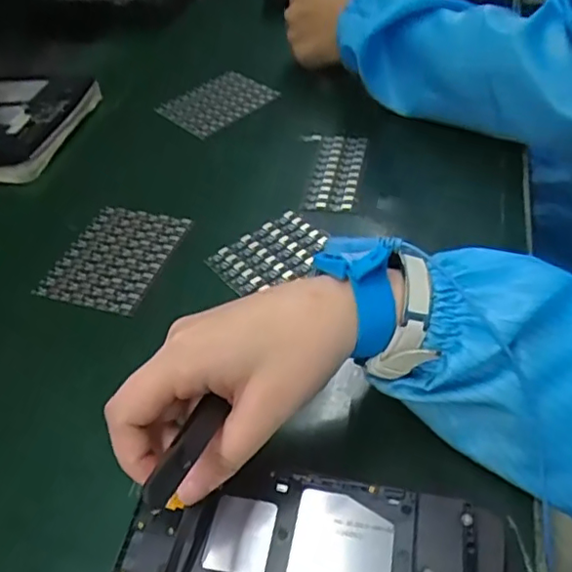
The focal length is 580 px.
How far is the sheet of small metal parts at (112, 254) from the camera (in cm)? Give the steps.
Edge pixels: (32, 293), (191, 221)
Physical size ≈ 12.9 cm
Size in the image = √((191 − 32)² + (293 − 221)²) = 175 px
Distance = focal length × physical size / size in the image = 580 × 12.9 / 175 = 42.8 cm
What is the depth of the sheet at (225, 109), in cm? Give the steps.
Edge pixels: (156, 110), (279, 92)
Physical size ≈ 12.3 cm
Size in the image = √((279 − 156)² + (110 − 92)²) = 124 px
Distance = focal length × physical size / size in the image = 580 × 12.3 / 124 = 57.5 cm
